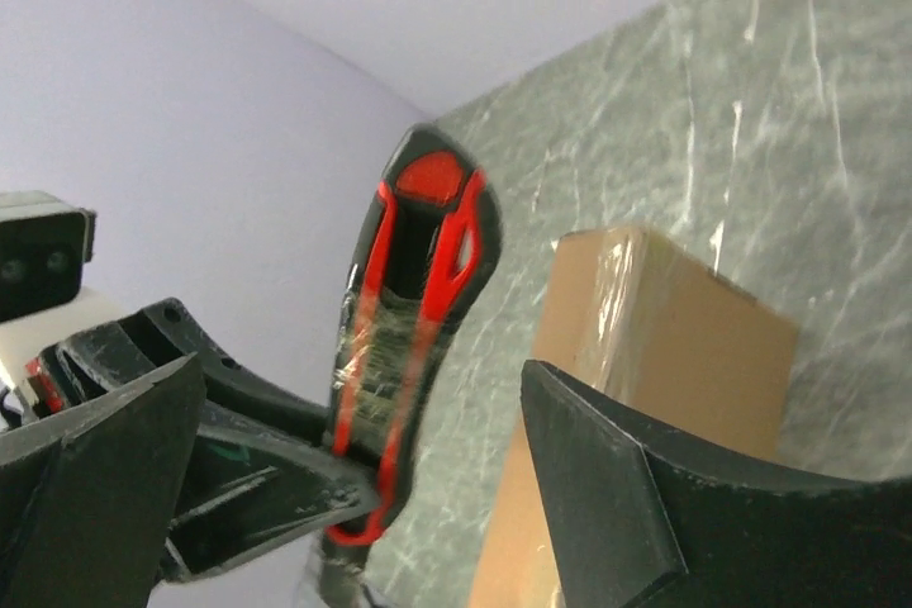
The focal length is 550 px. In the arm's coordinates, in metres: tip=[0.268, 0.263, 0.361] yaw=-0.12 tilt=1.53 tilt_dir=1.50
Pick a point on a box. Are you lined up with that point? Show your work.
Box: pixel (652, 329)
Spot straight below the gripper: (902, 540)
Error right in the picture ≈ -0.013 m
Error up in the picture ≈ 0.087 m
Picture right, in the arm's axes = (cos(yaw), sin(yaw)) = (cos(-0.12), sin(-0.12)) = (0.993, -0.120)
Picture up, in the arm's axes = (-sin(yaw), cos(yaw)) = (0.120, 0.993)
Move = error right × picture right + error up × picture up = -0.013 × (0.993, -0.120) + 0.087 × (0.120, 0.993) = (-0.002, 0.088) m
Target = tip + move = (0.268, 0.263) + (-0.002, 0.088) = (0.266, 0.351) m
Length of the move = √((-0.002)² + 0.088²) = 0.088 m
Lined up (within 0.02 m)? 0.088 ≥ 0.02, so no
